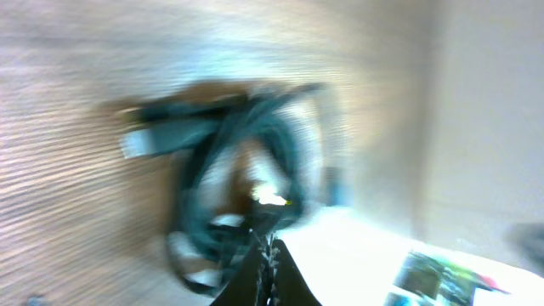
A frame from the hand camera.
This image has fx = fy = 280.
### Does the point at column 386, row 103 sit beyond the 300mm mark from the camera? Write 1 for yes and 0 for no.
1

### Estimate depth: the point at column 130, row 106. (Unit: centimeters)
12.5cm

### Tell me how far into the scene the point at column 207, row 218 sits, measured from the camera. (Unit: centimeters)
16.7cm

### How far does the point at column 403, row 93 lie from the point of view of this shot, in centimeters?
43.9cm

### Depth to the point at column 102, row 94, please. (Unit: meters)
0.116m

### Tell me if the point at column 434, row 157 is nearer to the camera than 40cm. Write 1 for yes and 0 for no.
0

